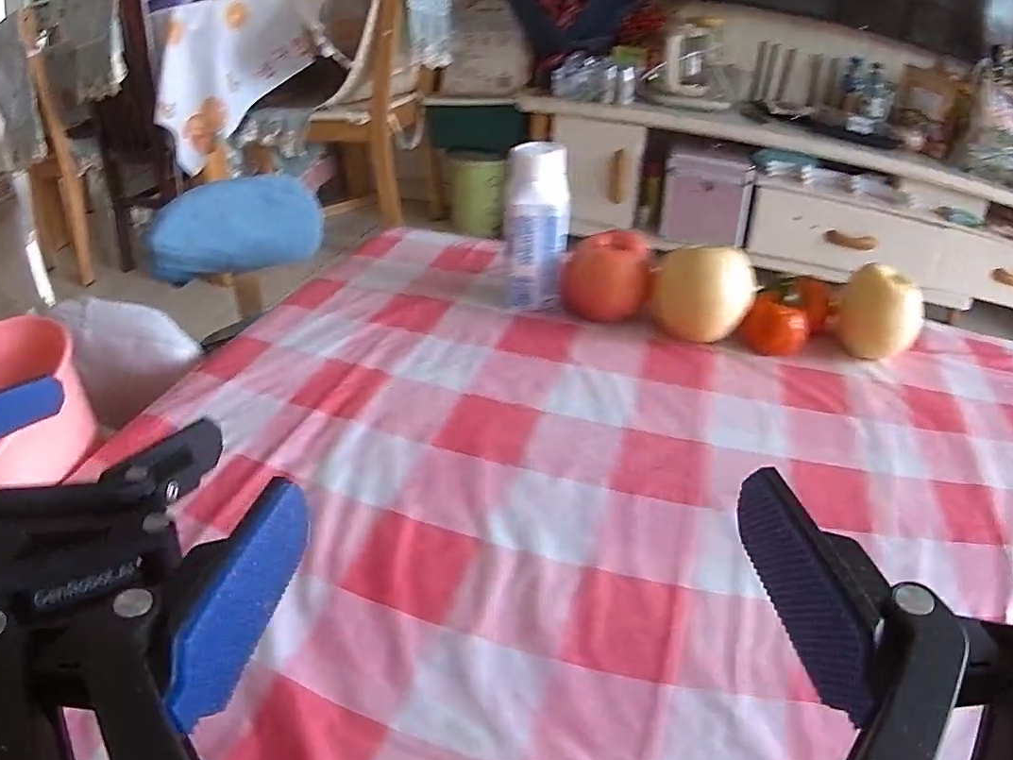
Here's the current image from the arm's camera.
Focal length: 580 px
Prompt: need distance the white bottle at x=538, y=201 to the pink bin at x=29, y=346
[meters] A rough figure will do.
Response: ~0.44m

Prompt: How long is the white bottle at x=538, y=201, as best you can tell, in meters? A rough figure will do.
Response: It's about 0.14m long.

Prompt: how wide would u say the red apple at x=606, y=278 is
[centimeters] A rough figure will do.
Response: Maybe 7cm.

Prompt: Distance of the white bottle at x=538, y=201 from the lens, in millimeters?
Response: The camera is 435mm from the white bottle at x=538, y=201.

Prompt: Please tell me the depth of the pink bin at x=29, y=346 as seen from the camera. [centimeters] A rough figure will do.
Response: About 35cm from the camera.

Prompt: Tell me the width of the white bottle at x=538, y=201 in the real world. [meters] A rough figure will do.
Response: I'd say 0.05m.

